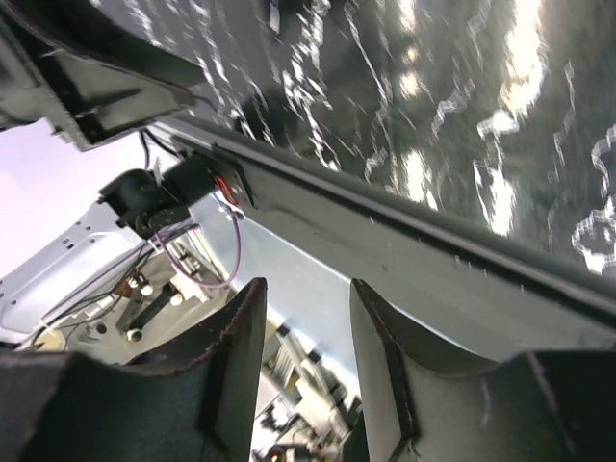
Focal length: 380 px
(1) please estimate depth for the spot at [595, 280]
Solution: That's 22.2 cm.
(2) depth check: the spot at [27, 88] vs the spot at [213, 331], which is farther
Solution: The spot at [27, 88] is the farther one.
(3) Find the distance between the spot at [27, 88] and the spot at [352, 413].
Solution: I'd say 99.1 cm.
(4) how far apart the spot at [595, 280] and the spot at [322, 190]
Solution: ~23.9 cm
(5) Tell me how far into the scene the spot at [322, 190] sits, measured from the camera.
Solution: It's 38.6 cm away.
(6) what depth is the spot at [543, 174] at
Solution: 20.1 cm.
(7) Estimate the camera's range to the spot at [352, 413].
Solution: The spot at [352, 413] sits about 99.9 cm away.
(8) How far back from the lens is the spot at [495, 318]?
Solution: The spot at [495, 318] sits about 30.2 cm away.
